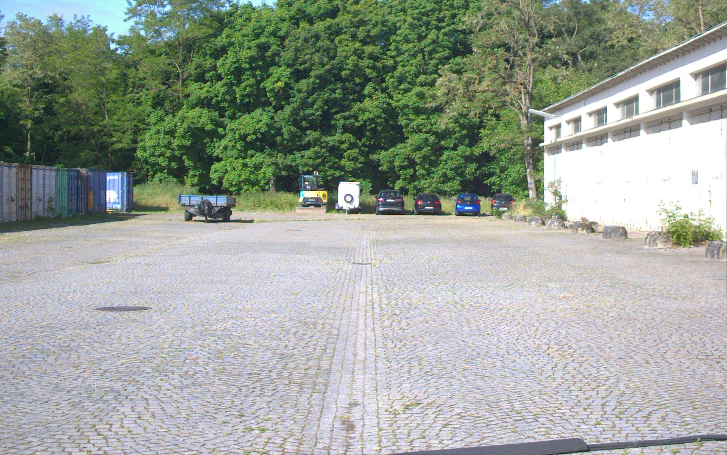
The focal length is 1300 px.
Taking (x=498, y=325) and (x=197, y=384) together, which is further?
(x=498, y=325)

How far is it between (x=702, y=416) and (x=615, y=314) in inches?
264

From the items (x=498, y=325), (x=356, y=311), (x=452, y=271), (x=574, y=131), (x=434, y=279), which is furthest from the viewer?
(x=574, y=131)

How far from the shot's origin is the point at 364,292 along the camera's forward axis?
65.5 ft

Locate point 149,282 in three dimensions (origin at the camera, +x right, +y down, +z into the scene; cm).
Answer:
(-349, 98, 2141)

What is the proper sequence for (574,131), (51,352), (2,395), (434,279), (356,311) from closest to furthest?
(2,395)
(51,352)
(356,311)
(434,279)
(574,131)

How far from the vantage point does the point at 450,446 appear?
800 cm

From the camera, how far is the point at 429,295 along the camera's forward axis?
19017 millimetres

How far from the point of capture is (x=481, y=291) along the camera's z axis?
19.5 meters

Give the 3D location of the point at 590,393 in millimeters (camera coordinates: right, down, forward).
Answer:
(1723, 1271, 9725)

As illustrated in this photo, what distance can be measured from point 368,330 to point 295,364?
3280 mm

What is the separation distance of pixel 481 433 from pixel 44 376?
3.95 meters

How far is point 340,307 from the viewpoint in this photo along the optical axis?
17.3 m

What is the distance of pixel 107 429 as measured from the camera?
8231 mm

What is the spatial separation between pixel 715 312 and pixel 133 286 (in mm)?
9393

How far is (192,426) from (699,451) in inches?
126

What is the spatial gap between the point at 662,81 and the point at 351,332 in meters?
31.1

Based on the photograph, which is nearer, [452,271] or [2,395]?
[2,395]

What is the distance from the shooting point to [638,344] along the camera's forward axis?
1246 cm

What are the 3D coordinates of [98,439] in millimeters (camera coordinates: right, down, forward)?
(-1615, 1321, 7979)

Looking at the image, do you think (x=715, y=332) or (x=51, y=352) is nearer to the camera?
(x=51, y=352)

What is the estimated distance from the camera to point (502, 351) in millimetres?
12413

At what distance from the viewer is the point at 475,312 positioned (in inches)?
639
